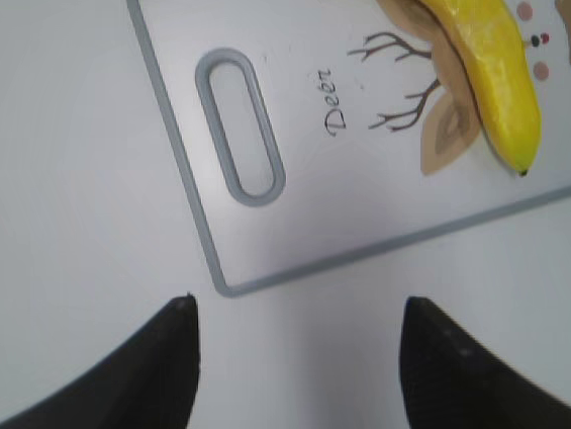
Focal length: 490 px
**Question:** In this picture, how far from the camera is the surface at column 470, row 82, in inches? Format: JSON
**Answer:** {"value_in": 13.3}

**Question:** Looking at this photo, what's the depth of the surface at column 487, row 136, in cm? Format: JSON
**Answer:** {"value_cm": 34.2}

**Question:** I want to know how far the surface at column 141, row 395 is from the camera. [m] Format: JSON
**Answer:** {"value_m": 0.082}

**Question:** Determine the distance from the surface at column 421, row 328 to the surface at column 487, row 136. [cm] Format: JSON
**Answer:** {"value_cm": 27.5}

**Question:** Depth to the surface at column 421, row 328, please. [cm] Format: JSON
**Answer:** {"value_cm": 10.3}

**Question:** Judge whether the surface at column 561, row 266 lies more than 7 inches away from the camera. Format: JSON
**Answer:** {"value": true}

